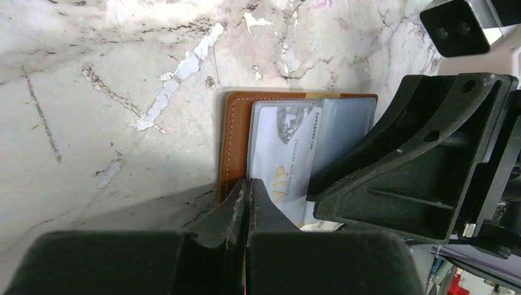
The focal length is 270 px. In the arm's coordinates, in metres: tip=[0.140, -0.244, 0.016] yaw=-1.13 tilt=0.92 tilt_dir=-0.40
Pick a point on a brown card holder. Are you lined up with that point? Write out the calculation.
Brown card holder: at (241, 99)
Going straight down, the gripper lands at: (241, 180)
Gap right in the image ~ -0.004 m
Gap up in the image ~ 0.047 m
Image right, in the arm's axes = (cos(yaw), sin(yaw)) = (cos(-1.13), sin(-1.13)) = (0.427, -0.904)
Image up, in the arm's axes = (-sin(yaw), cos(yaw)) = (0.904, 0.427)
Move = gap right * image right + gap up * image up = -0.004 * (0.427, -0.904) + 0.047 * (0.904, 0.427) = (0.041, 0.024) m
New position = tip + move = (0.140, -0.244) + (0.041, 0.024) = (0.181, -0.220) m
Distance to move = sqrt(0.041**2 + 0.024**2) = 0.048 m
Lined up (within 0.02 m)? 0.048 >= 0.02, so no
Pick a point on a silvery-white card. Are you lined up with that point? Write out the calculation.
Silvery-white card: at (284, 136)
Going straight down, the gripper lands at: (241, 180)
Gap right in the image ~ 0.025 m
Gap up in the image ~ 0.023 m
Image right, in the arm's axes = (cos(yaw), sin(yaw)) = (cos(-1.13), sin(-1.13)) = (0.427, -0.904)
Image up, in the arm's axes = (-sin(yaw), cos(yaw)) = (0.904, 0.427)
Move = gap right * image right + gap up * image up = 0.025 * (0.427, -0.904) + 0.023 * (0.904, 0.427) = (0.031, -0.013) m
New position = tip + move = (0.140, -0.244) + (0.031, -0.013) = (0.171, -0.257) m
Distance to move = sqrt(0.031**2 + (-0.013)**2) = 0.034 m
Lined up (within 0.02 m)? 0.034 >= 0.02, so no
